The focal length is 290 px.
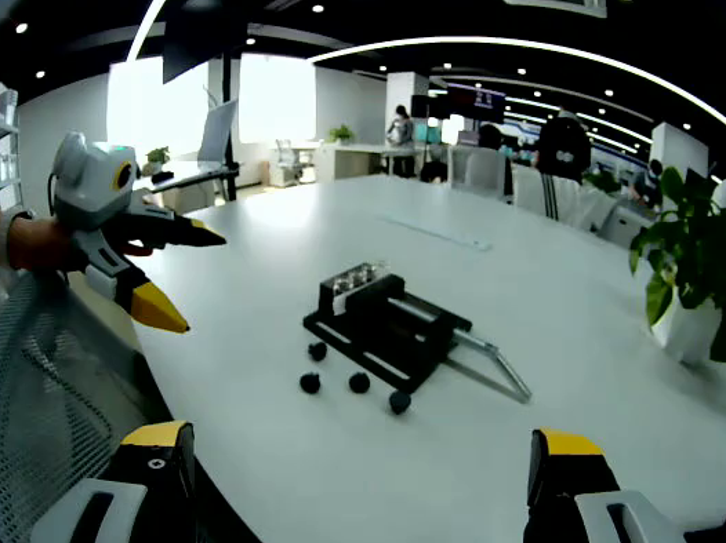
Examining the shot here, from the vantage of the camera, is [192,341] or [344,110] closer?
[192,341]

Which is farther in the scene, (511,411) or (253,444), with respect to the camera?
(511,411)

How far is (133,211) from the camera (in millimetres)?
209

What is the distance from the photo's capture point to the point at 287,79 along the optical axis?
165.53 inches

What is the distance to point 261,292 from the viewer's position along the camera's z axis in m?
0.385

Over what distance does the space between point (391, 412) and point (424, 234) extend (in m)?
0.454

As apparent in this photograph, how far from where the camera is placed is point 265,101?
4.113 m

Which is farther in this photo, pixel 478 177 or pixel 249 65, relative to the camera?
pixel 249 65

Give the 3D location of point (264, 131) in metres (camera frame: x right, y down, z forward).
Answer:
(-1.625, -2.375, 4.313)

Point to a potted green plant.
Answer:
(714, 270)

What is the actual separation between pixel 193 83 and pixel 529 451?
486.1cm

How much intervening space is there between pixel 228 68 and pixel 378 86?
5.671 m

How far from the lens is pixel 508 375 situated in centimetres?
24.2

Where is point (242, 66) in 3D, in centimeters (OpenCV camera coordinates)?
(-190.7, -337.4, 359.4)

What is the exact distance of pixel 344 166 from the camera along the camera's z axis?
3.890 m

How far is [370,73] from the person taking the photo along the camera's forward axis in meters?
5.159

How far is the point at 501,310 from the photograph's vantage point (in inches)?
14.66

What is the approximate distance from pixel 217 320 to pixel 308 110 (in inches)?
210.55

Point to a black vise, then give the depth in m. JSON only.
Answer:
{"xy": [389, 330], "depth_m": 0.291}
